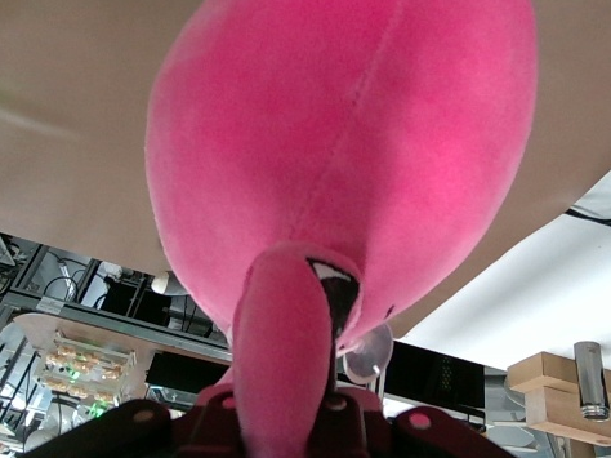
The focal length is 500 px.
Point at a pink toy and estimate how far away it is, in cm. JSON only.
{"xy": [343, 99], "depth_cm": 14.6}
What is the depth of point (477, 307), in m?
1.296
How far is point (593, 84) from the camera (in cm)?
60.2
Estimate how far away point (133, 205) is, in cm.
104.0
